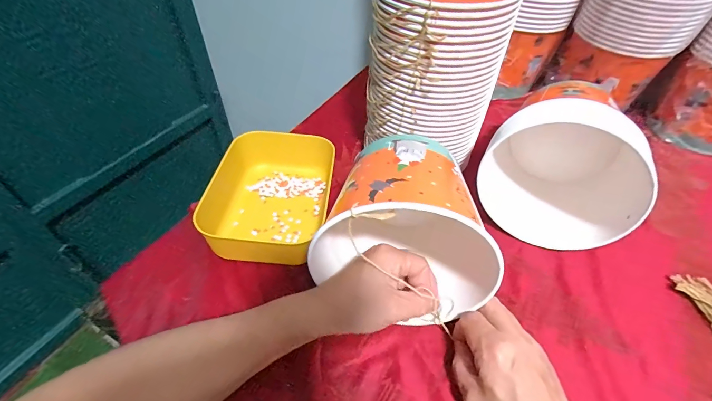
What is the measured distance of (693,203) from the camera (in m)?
0.48

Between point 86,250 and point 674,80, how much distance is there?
87.6 cm

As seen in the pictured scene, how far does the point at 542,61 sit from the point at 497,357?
58.4 centimetres

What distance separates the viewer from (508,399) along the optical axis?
0.25m

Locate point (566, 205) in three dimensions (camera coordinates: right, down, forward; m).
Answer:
(0.306, 0.007, 0.483)

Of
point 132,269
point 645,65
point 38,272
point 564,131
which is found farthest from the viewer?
point 645,65

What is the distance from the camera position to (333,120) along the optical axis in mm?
596

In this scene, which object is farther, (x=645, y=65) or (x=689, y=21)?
(x=645, y=65)

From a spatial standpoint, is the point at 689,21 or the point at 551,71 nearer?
the point at 689,21

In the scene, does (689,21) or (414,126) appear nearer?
(414,126)

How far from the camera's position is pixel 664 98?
0.58 meters

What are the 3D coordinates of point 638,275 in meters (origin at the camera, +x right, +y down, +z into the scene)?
(0.338, 0.090, 0.396)

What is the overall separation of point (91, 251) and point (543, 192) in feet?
1.92

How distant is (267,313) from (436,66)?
30.5 centimetres

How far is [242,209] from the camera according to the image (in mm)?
435

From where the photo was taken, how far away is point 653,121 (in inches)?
23.74

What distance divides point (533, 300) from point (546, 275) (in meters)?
0.04

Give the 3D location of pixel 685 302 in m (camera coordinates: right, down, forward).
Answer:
(0.368, 0.114, 0.369)

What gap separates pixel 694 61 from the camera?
20.17 inches

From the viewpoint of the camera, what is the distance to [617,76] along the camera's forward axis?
554 millimetres

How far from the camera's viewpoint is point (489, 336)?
27.5 centimetres

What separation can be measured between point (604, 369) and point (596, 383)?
19 mm

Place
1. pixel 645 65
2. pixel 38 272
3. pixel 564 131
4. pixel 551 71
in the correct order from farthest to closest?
pixel 551 71
pixel 645 65
pixel 564 131
pixel 38 272
